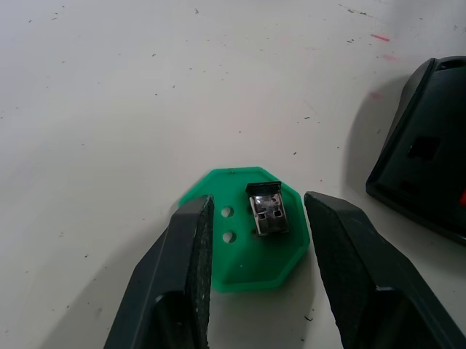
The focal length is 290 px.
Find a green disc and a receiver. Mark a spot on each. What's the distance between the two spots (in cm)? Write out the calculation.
Green disc: pixel (250, 236), depth ≈ 10.2 cm
Receiver: pixel (269, 211), depth ≈ 10.4 cm
Gap across the image ≈ 1.1 cm
Depth gap = 10.4 − 10.2 = 0.2 cm
Distance = √(gap across the image² + depth gap²) = √(1.1² + 0.2²) = 1.1 cm
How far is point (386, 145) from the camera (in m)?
0.114
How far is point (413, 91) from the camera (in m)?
0.123
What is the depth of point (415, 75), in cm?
13.7
